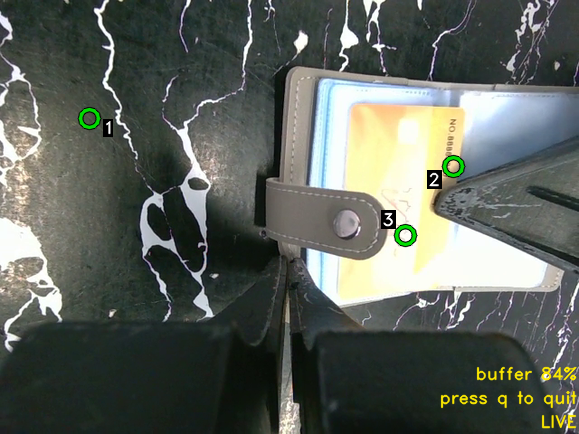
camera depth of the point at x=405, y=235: 16 cm
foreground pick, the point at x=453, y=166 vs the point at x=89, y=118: the point at x=89, y=118
